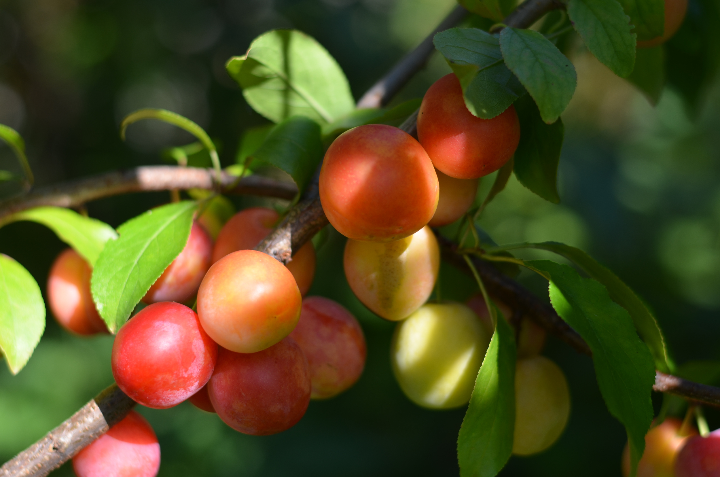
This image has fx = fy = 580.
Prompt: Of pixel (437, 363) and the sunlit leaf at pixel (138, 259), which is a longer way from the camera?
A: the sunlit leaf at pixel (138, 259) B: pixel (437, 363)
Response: B

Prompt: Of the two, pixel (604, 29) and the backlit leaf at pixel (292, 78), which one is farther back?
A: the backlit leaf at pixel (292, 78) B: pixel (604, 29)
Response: A

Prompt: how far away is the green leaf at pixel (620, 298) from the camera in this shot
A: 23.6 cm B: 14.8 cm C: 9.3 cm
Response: B

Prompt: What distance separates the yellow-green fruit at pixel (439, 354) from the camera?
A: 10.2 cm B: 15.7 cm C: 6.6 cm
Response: B

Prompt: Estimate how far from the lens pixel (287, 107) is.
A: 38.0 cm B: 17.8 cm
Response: B

